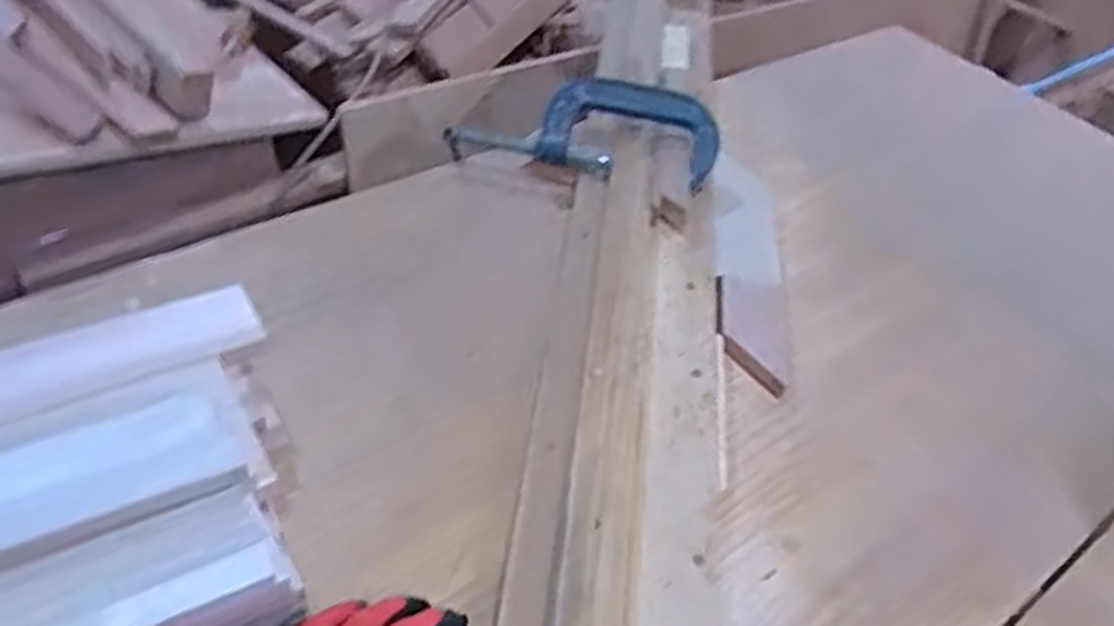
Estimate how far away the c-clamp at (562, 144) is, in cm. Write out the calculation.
Endpoints: (443, 131), (713, 167)
Actual span ≈ 27.0 cm
Span in pixels = √((713 - 443)² + (167 - 131)²) = 272 px
Focal length ≈ 890 px
Depth = focal length · actual span / span in pixels = 890 · 27.0 / 272 = 88.3 cm
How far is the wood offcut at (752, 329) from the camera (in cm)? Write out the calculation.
Endpoints: (775, 285), (775, 397)
Actual span ≈ 9.4 cm
Span in pixels = 397 - 285 = 112 px
Depth = focal length · actual span / span in pixels = 890 · 9.4 / 112 = 74.7 cm
